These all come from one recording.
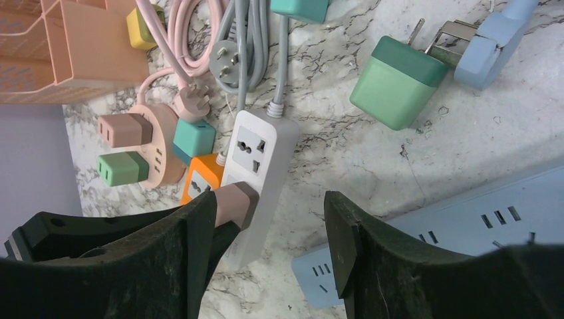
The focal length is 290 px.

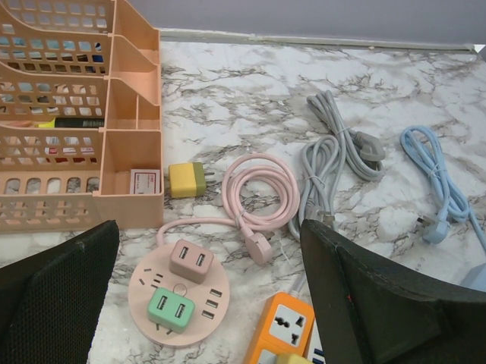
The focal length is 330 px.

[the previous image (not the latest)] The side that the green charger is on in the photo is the right.
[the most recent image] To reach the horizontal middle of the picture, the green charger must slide right.
